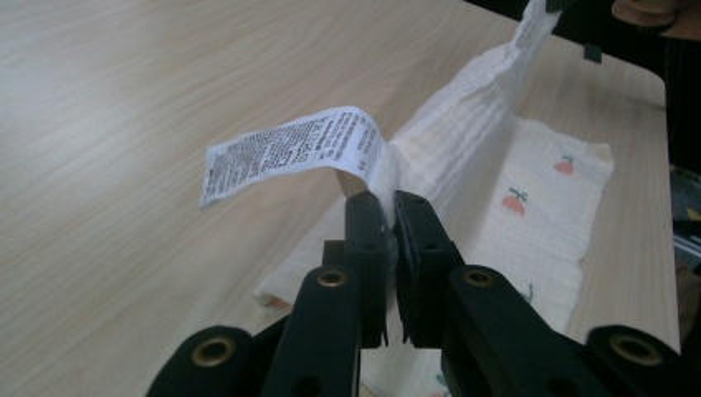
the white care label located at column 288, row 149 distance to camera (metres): 0.115
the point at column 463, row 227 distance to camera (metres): 0.239
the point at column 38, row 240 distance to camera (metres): 0.190
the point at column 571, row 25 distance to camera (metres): 0.474
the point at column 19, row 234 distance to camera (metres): 0.190
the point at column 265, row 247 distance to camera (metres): 0.208
